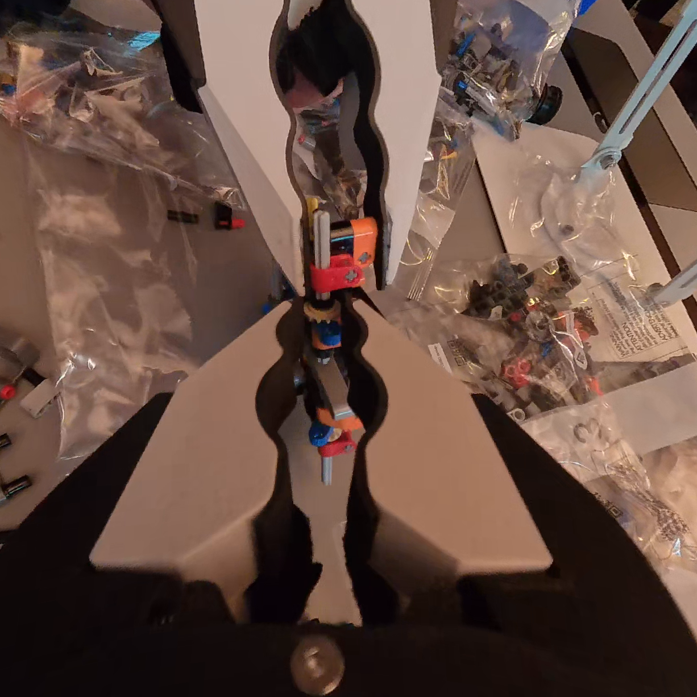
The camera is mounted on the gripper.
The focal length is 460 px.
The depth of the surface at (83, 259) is 0.213 metres.
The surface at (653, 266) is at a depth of 0.397 metres.
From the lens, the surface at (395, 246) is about 0.147 metres away.
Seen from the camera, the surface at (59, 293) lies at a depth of 0.202 metres.
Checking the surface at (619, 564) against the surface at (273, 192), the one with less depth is the surface at (619, 564).
